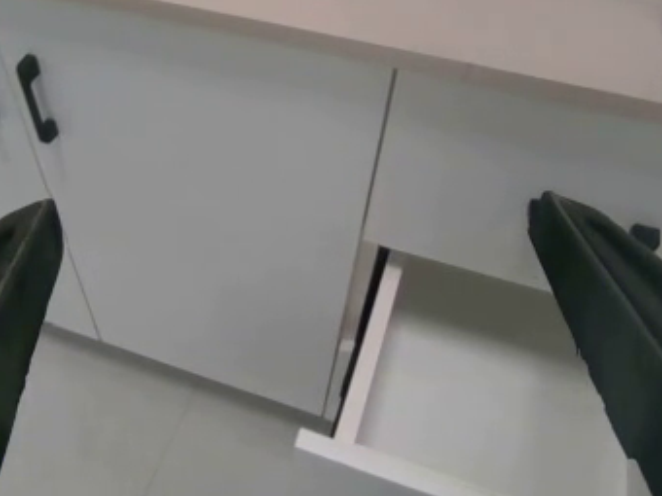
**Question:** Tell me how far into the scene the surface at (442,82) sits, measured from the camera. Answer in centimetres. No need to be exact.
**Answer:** Maybe 52 cm.

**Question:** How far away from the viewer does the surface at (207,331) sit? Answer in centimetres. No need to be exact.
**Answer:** 91 cm from the camera.

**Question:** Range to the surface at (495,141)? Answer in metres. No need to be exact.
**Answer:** Maybe 0.55 m.

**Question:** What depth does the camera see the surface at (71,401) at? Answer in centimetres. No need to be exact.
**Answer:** About 107 cm from the camera.

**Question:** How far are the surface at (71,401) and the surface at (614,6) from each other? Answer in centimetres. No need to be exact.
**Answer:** It comes to 97 cm.

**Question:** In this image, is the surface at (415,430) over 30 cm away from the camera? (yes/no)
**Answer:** yes

